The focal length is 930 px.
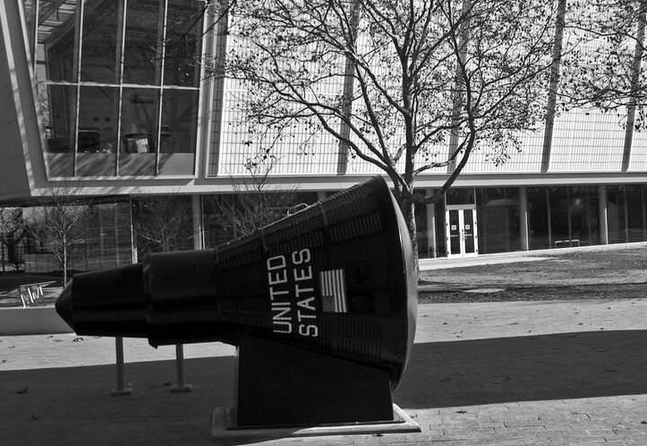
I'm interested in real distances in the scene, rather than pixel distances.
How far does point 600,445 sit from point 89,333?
14.2 ft

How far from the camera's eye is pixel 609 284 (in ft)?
80.4

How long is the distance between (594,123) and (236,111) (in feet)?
64.2

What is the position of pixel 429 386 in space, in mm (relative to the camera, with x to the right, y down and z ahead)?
(1139, 1757, 10110)

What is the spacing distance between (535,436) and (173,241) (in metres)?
26.7

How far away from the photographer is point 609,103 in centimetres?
2660

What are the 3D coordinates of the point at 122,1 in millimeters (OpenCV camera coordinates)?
(-6471, -7122, 29877)

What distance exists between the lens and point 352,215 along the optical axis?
751cm

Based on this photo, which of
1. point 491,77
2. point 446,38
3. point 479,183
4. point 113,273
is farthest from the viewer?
point 479,183

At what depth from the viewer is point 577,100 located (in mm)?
26001

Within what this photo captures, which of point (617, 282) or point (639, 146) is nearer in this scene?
point (617, 282)

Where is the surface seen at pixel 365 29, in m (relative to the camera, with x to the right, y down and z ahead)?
(1.08, -4.98, 23.87)

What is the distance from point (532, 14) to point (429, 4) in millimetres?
4016

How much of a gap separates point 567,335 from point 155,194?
21.5 meters

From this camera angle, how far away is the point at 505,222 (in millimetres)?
44816

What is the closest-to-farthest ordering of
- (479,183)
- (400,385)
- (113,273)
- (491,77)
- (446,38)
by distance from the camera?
(113,273) → (400,385) → (446,38) → (491,77) → (479,183)

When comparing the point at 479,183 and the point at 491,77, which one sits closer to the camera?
the point at 491,77

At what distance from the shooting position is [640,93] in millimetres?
24148

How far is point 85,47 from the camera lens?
29979 mm

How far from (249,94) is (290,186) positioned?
475cm

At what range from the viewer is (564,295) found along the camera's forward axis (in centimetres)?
2167

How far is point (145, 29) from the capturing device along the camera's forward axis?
100 feet

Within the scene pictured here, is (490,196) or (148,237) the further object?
(490,196)
